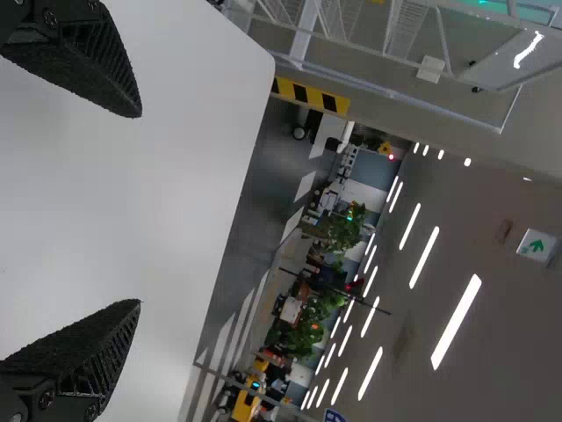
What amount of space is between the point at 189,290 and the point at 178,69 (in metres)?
0.367

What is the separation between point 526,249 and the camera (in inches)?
109.47

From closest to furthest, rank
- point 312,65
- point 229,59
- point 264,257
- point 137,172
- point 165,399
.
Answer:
1. point 137,172
2. point 229,59
3. point 165,399
4. point 312,65
5. point 264,257

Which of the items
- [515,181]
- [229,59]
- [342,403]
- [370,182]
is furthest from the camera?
[370,182]

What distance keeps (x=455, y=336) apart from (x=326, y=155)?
6271 millimetres

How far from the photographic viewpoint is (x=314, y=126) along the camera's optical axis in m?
4.577

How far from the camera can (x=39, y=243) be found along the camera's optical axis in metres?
0.242

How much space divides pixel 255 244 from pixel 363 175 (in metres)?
10.809

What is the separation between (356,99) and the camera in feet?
6.611

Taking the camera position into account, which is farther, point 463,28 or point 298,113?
point 298,113

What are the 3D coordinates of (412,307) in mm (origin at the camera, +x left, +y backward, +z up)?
(-2328, -6066, -1760)

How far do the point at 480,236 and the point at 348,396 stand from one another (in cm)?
567.9

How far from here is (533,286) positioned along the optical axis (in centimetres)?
291.0

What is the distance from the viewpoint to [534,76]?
116.9 cm

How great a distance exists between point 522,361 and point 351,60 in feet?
8.773

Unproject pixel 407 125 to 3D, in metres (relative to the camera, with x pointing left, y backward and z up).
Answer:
(-0.723, -1.965, 0.471)

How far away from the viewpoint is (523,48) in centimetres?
102.7

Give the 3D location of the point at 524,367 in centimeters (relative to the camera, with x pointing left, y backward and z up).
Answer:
(-191.2, -267.2, -124.8)

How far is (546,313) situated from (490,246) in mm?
1458

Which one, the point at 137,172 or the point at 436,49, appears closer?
the point at 137,172

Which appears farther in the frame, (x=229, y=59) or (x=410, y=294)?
(x=410, y=294)

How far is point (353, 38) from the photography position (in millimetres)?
1972

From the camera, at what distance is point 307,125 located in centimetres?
461.2
